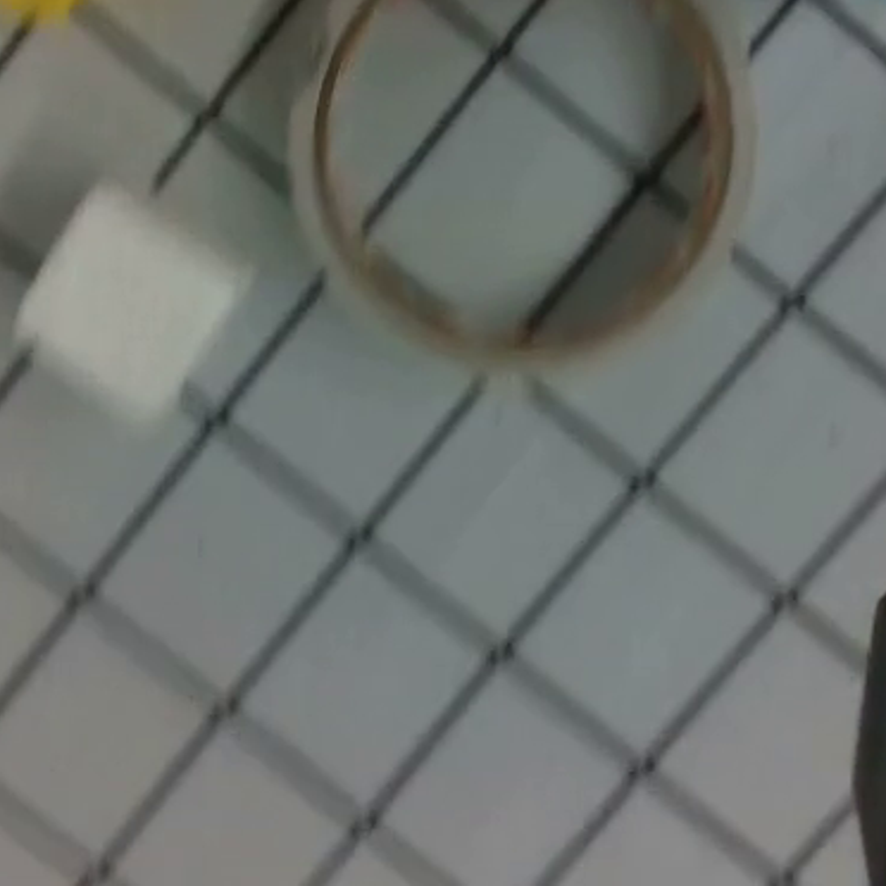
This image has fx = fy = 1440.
- the white cube measured width (cm): 3.5
- the white cube depth estimate (cm): 28.6
